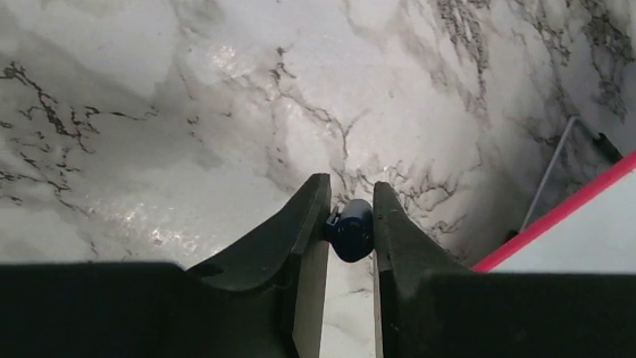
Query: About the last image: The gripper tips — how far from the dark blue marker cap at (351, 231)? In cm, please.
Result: About 2.9 centimetres.
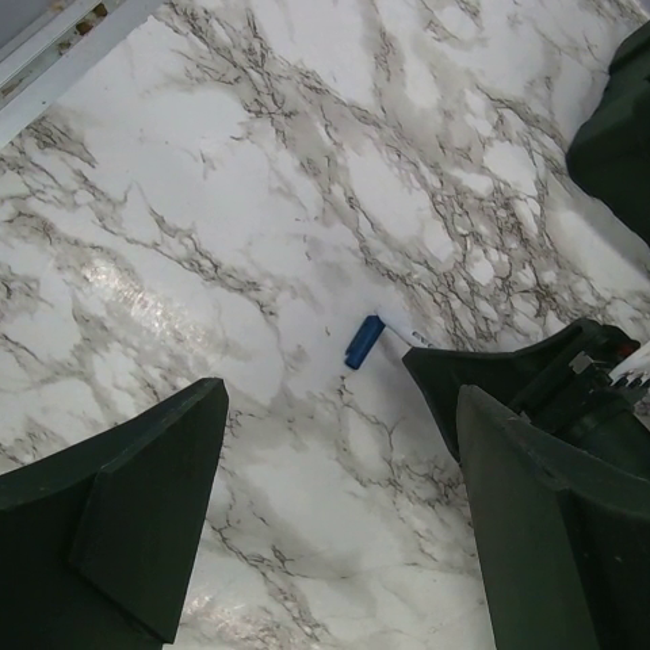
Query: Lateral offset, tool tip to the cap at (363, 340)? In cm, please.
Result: 1.0 centimetres right.
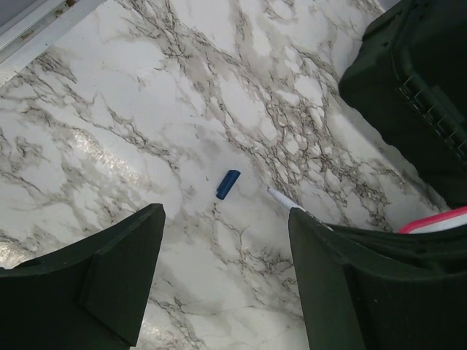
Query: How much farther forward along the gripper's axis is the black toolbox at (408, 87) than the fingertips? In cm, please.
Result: About 24.1 centimetres.
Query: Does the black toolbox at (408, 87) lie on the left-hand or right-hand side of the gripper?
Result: Right.
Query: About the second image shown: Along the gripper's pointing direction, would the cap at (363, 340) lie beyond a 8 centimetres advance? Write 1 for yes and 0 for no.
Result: 1
